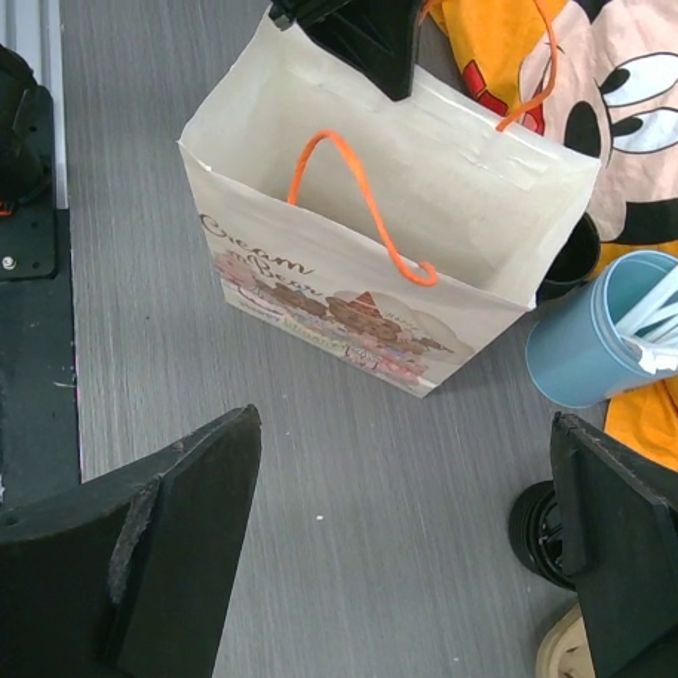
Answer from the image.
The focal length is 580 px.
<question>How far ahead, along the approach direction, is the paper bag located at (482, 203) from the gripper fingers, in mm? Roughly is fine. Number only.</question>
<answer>248</answer>
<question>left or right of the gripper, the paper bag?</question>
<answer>right</answer>
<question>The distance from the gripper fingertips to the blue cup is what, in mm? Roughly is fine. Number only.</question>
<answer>391</answer>
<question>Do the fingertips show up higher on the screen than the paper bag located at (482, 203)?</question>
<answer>no</answer>
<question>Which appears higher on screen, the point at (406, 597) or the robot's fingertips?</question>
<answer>the robot's fingertips</answer>
